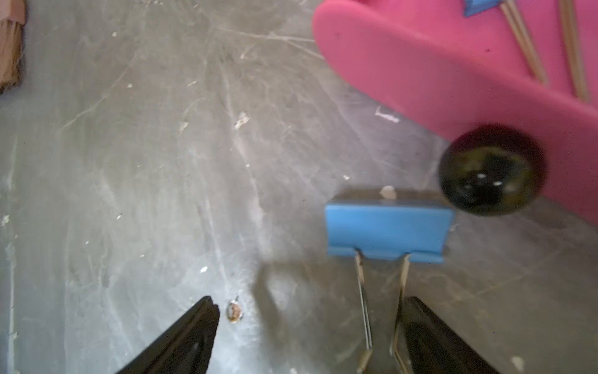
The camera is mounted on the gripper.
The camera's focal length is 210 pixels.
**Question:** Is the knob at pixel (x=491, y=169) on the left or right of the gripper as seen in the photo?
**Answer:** right

